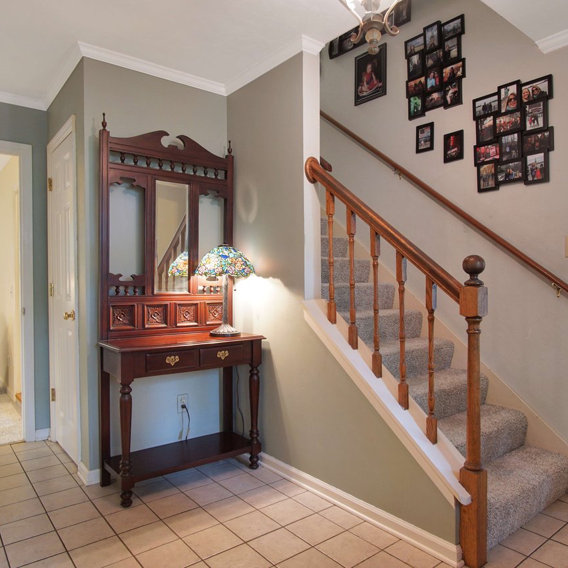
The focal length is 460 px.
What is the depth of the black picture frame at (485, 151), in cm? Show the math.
Edges: (474, 153), (499, 153)
Actual size ≈ 15.3 cm
Apparent size = 499 − 474 = 25 px
Depth = focal length × actual size / apparent size = 460 × 15.3 / 25 = 281.5 cm
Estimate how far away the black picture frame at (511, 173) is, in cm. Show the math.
Edges: (496, 174), (524, 169)
Actual size ≈ 16.4 cm
Apparent size = √((524 − 496)² + (174 − 169)²) = 28 px
Depth = focal length × actual size / apparent size = 460 × 16.4 / 28 = 269.4 cm
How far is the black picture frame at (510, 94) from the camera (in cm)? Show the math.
Edges: (509, 82), (509, 112)
Actual size ≈ 17.0 cm
Apparent size = 112 − 82 = 30 px
Depth = focal length × actual size / apparent size = 460 × 17.0 / 30 = 260.7 cm
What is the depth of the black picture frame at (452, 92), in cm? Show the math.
Edges: (452, 81), (453, 107)
Actual size ≈ 16.2 cm
Apparent size = √((453 − 452)² + (107 − 81)²) = 26 px
Depth = focal length × actual size / apparent size = 460 × 16.2 / 26 = 286.6 cm
